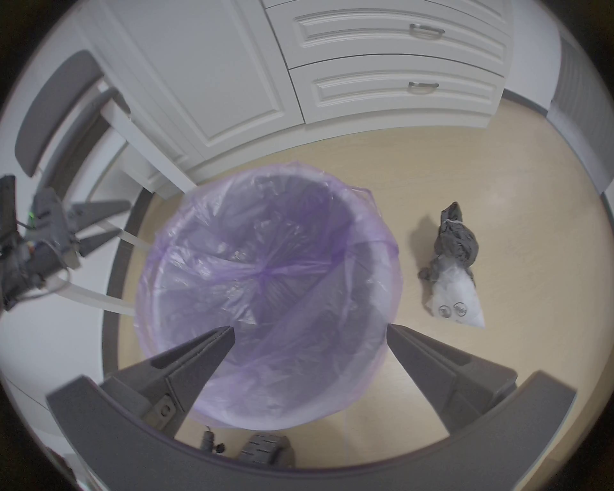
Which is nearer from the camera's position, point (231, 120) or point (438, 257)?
point (438, 257)

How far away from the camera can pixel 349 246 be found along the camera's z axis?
112 mm

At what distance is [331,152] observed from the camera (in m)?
0.500

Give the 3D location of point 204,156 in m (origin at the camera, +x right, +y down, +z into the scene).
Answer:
(-0.388, -0.340, 0.524)

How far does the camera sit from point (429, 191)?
0.358 metres

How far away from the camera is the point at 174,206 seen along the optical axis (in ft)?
2.092

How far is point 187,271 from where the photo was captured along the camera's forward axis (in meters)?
0.165

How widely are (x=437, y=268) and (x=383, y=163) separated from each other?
1.091 ft

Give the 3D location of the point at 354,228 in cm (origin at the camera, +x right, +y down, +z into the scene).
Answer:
(3.3, -1.2, 11.3)

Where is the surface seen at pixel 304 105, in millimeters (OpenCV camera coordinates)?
(-5, -422, 408)

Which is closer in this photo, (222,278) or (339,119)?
(222,278)

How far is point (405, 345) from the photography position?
6.8 cm

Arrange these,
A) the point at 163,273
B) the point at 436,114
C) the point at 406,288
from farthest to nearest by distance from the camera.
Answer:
the point at 436,114, the point at 406,288, the point at 163,273

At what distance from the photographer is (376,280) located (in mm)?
94

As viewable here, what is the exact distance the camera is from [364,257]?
10.3 cm

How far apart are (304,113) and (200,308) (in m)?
0.565

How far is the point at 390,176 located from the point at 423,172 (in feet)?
0.338

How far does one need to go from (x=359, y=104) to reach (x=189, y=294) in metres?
0.624

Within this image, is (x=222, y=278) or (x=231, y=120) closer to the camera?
(x=222, y=278)

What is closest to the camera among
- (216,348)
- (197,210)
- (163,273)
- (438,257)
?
(216,348)

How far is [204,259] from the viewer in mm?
180

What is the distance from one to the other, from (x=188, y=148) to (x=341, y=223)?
0.670 metres

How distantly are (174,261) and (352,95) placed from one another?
590 millimetres
